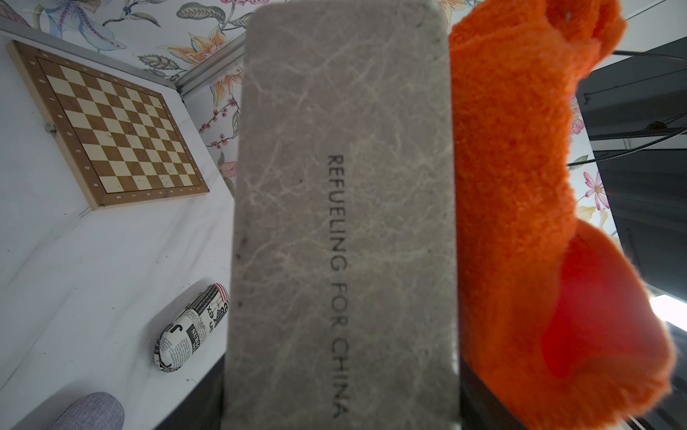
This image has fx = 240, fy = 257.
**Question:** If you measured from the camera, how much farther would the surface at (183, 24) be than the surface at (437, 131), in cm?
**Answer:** 47.1

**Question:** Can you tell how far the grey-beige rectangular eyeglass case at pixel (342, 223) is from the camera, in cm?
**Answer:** 7.1

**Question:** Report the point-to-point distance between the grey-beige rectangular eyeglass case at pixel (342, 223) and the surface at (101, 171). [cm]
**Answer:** 47.4

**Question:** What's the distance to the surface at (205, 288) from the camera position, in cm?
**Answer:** 47.8

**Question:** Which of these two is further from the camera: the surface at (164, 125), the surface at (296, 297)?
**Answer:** surface at (164, 125)

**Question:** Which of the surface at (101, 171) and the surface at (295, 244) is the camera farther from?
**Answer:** surface at (101, 171)

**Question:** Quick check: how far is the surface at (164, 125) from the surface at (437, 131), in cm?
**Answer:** 63.4

